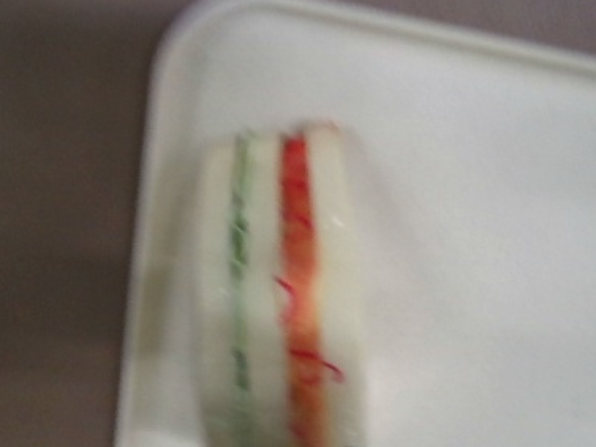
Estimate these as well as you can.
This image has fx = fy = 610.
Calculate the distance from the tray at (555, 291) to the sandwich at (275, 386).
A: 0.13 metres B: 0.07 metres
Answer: A
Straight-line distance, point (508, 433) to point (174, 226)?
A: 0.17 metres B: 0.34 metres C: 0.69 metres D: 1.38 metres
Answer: A
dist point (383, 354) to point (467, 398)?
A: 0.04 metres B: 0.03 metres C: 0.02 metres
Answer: A
